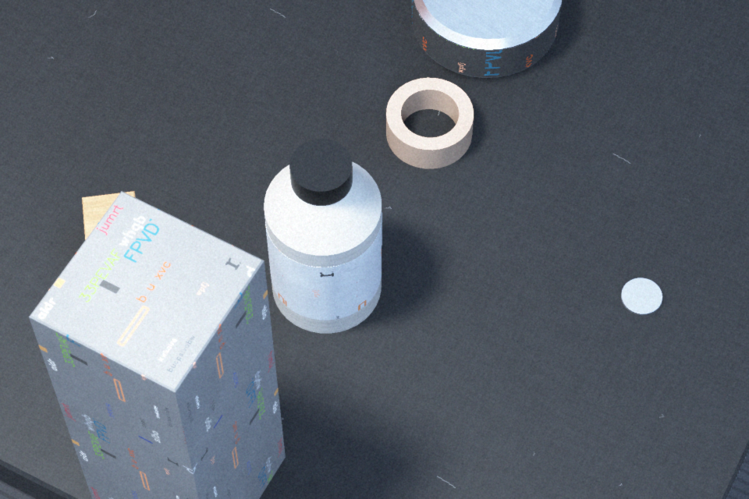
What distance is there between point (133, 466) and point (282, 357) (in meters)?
0.15

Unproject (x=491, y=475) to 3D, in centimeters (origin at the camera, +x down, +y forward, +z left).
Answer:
(11.3, 91.7, -5.8)

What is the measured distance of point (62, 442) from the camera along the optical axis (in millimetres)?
927

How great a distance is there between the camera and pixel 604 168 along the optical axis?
1009 millimetres

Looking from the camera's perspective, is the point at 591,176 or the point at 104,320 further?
the point at 591,176

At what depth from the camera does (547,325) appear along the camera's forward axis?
0.96 m

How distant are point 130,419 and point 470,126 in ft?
1.01

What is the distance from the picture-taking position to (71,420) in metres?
0.82

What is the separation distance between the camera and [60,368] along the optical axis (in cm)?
76.7

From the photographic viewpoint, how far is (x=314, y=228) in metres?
0.88

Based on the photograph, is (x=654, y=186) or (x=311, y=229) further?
(x=654, y=186)

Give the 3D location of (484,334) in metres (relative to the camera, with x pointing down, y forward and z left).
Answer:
(0.045, 0.957, -0.057)

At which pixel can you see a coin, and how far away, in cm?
[641, 296], 96.6 cm

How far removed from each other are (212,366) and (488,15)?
34.8 centimetres

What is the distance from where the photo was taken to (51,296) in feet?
2.43

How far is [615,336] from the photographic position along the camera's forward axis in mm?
957

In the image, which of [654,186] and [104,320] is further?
[654,186]

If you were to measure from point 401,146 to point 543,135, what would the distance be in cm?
8.2

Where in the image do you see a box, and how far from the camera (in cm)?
(164, 360), 72.6 cm
